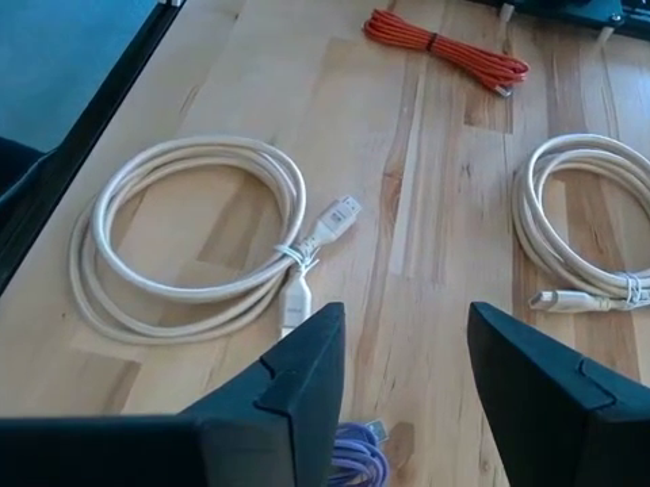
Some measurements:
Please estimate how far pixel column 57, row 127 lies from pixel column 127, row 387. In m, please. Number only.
0.210
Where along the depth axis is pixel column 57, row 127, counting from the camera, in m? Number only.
0.349
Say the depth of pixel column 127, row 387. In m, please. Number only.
0.260
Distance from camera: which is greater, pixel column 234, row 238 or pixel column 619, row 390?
pixel column 234, row 238
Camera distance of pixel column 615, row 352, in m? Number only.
0.274
